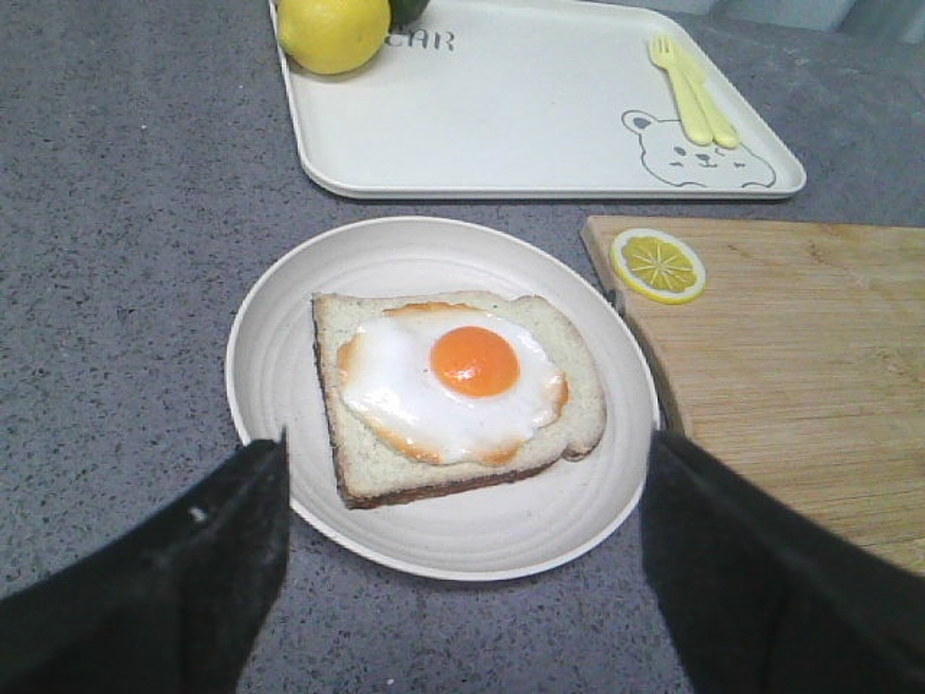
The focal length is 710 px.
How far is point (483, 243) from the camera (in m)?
0.394
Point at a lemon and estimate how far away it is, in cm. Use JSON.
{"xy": [334, 28], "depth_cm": 46.3}
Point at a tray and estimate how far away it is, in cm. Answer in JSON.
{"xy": [534, 101], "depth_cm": 55.6}
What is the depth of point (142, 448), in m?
0.293
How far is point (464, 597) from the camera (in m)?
0.285
